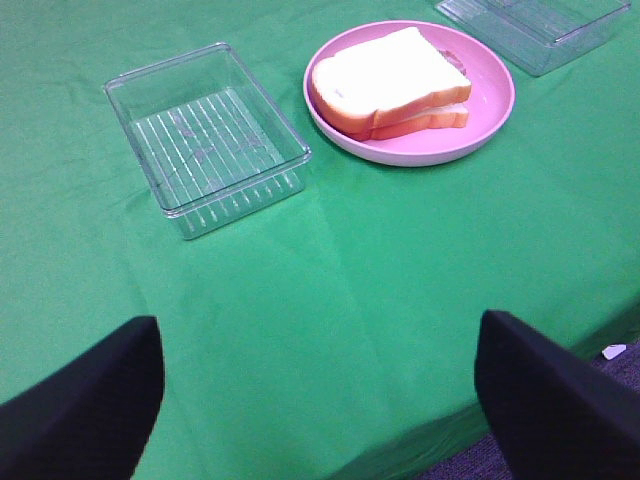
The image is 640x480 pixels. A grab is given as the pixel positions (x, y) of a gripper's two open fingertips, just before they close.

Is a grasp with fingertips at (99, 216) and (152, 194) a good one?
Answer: No

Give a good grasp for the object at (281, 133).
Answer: [[114, 161], [156, 142]]

